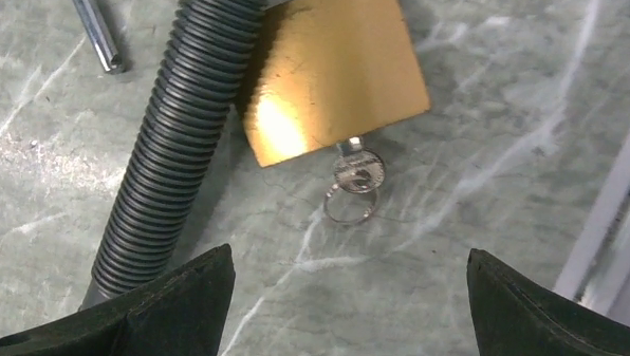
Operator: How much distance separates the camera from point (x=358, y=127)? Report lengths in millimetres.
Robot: That's 160 millimetres.
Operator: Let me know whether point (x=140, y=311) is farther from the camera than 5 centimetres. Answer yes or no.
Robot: yes
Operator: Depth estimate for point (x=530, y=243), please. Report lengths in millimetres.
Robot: Maybe 180 millimetres.
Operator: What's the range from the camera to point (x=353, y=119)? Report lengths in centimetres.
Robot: Roughly 16.0 centimetres.
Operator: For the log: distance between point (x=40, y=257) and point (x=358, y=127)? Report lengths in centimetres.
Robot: Around 14.8 centimetres, point to point.
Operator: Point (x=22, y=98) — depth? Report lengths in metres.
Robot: Around 0.191 metres.
